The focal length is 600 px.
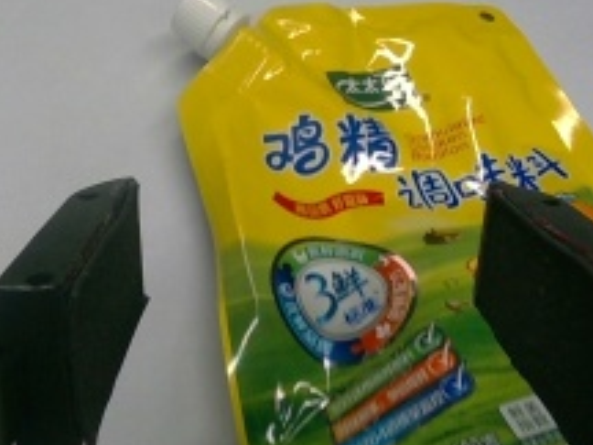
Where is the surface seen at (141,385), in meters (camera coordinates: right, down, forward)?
(-0.040, 0.042, 0.155)

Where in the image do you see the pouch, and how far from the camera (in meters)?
(385, 259), 0.173 meters

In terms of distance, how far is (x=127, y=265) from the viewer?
0.093 meters

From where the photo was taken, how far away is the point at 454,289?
6.22 inches

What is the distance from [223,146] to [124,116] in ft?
0.141

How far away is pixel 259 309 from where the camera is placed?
15.3 centimetres

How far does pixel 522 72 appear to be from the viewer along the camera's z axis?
0.770 ft

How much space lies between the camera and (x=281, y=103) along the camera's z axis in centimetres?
19.9

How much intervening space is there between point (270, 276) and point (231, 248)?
13mm

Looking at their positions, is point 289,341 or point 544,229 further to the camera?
point 289,341

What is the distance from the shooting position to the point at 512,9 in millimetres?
263

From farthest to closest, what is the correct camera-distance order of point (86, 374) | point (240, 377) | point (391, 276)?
1. point (391, 276)
2. point (240, 377)
3. point (86, 374)

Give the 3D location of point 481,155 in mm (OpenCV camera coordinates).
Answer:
(62, -23, 205)

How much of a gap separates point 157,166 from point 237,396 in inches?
3.30

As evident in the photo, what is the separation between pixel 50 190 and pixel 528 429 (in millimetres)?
144

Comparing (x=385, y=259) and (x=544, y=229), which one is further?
(x=385, y=259)

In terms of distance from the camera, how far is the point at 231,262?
0.160 meters

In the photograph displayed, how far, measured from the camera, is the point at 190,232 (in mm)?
180
